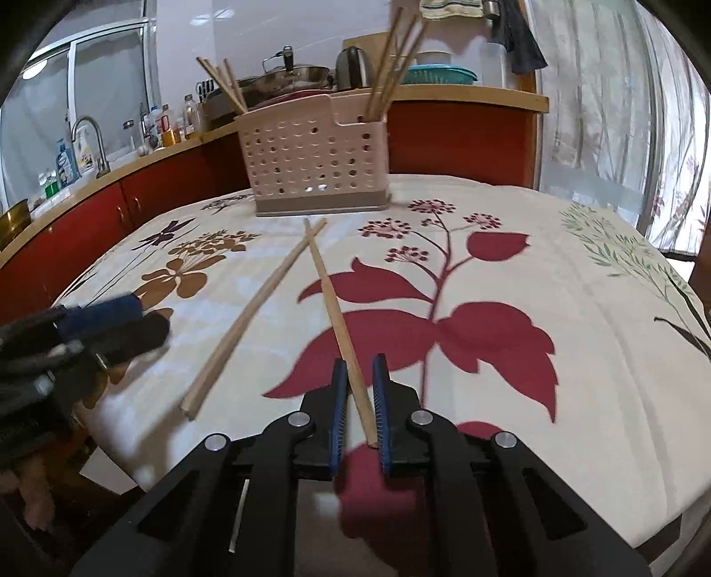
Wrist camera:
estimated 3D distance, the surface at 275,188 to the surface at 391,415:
31.3 cm
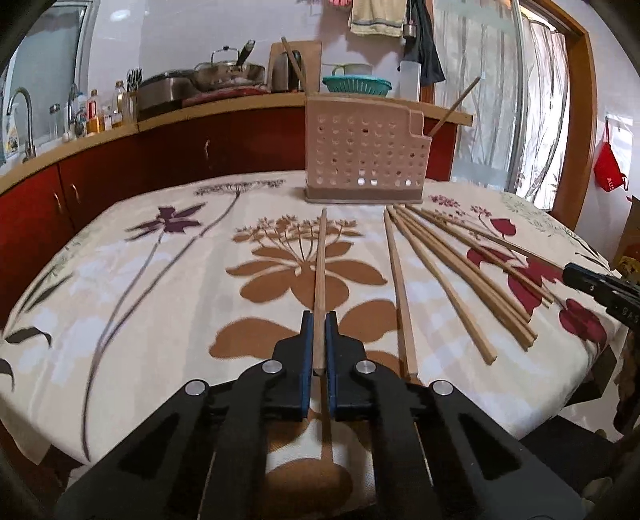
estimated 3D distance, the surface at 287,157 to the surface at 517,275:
65.7 cm
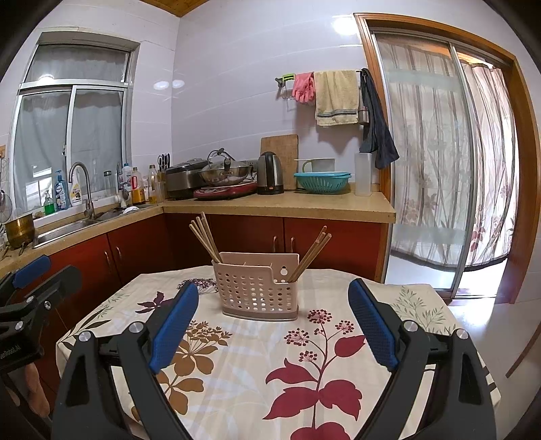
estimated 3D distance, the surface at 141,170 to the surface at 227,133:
71.1 cm
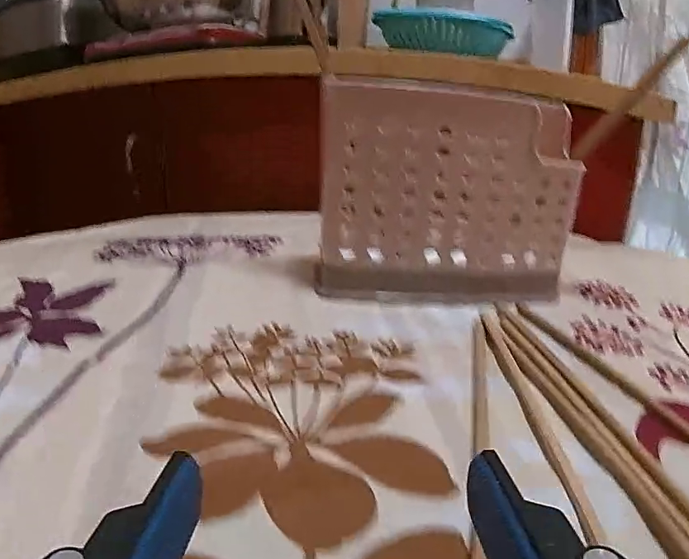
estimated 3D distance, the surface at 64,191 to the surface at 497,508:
89.3 cm
